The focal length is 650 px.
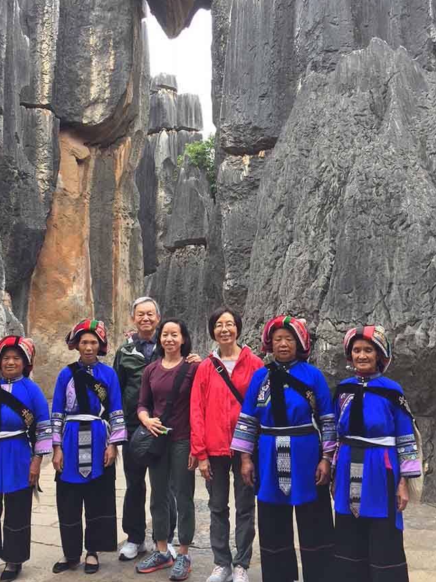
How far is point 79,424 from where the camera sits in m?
4.16

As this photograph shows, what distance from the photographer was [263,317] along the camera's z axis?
777 cm

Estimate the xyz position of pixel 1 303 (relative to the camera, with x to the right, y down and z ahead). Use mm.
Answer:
(-2058, 118, 6143)

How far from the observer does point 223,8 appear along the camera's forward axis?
57.3 ft

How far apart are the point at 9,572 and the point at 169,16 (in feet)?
59.5

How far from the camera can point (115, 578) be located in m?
4.03

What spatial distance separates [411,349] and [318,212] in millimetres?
2062

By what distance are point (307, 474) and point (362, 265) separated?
3.42m

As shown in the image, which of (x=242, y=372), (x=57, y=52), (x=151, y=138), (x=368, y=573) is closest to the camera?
(x=368, y=573)

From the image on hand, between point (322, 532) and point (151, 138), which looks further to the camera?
point (151, 138)

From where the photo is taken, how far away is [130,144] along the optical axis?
55.3 feet

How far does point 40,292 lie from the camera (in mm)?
15318

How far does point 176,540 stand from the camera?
504 centimetres

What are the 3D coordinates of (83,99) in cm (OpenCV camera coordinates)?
(-326, -462, 1546)

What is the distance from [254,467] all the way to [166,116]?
95.0 ft

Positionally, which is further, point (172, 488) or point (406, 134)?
point (406, 134)

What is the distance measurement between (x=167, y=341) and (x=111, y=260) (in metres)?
12.6

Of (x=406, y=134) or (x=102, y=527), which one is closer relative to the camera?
(x=102, y=527)

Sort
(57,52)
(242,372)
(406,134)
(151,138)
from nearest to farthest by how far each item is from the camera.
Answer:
(242,372)
(406,134)
(57,52)
(151,138)

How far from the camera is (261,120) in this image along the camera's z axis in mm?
10047

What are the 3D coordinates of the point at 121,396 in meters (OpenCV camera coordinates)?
(-0.65, 0.71, 4.40)

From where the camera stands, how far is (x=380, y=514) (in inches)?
132

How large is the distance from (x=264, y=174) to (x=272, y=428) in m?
5.76
